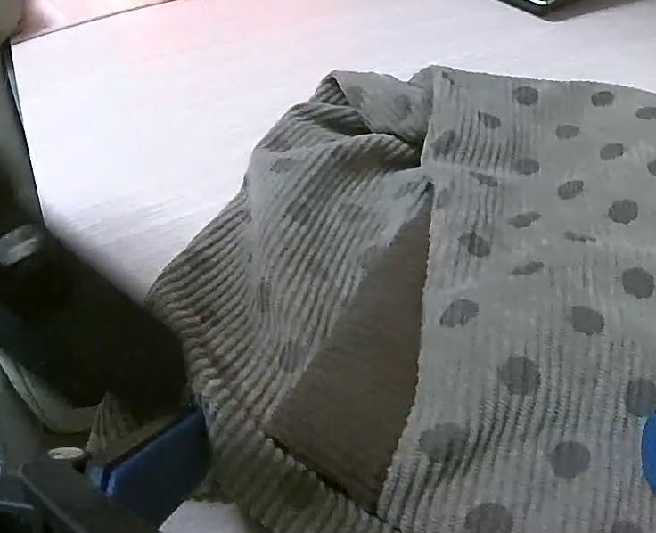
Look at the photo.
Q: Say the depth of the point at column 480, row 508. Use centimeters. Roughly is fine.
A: 14 centimeters
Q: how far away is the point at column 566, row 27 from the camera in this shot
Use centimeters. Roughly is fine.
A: 39 centimeters
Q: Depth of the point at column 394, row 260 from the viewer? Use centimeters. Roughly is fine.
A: 20 centimeters
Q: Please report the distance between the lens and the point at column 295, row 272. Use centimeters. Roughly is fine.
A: 21 centimeters
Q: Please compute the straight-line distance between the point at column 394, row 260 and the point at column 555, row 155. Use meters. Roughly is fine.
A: 0.08 meters
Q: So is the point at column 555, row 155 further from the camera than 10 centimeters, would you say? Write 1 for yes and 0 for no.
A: 1
